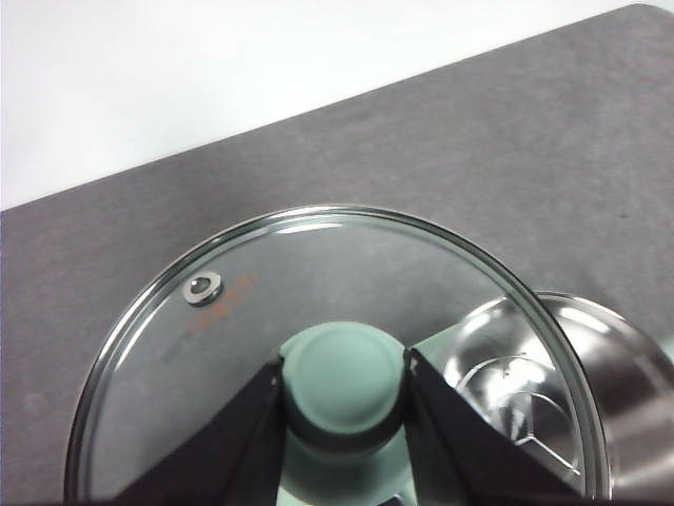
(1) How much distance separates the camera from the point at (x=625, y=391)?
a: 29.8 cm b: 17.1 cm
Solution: a
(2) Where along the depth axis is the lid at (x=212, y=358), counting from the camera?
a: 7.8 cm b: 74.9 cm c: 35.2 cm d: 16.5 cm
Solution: d
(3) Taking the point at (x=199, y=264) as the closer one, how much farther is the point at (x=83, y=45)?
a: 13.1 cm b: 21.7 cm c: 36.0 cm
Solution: b
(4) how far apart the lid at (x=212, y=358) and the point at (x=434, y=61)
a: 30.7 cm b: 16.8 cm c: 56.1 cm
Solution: c
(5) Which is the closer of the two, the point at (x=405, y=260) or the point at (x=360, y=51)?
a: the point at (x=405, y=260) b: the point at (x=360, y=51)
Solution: a
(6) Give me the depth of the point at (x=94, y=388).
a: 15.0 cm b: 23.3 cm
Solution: a
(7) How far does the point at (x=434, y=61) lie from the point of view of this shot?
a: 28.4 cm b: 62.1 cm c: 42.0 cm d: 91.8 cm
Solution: b
